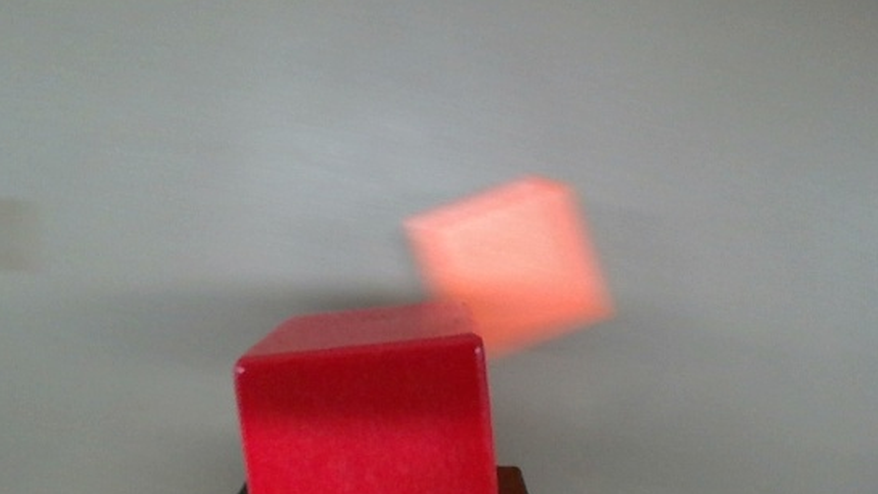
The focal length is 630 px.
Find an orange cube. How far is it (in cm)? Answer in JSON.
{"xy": [508, 251], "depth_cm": 20.8}
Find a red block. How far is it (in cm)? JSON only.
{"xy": [362, 401], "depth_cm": 11.8}
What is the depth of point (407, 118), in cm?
25.3
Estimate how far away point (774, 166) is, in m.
0.262
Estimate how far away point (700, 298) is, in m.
0.262
